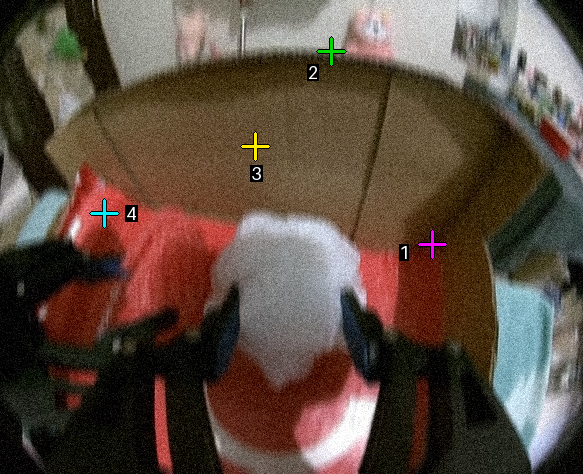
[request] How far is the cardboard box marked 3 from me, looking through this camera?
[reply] 4.8 inches, roughly.
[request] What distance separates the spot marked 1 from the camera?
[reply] 5.9 inches from the camera.
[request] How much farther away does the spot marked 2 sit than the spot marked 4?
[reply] 18.8 inches behind.
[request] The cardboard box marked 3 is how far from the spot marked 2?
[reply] My estimate is 34.5 inches.
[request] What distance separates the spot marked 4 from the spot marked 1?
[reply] It's about 12.4 inches.
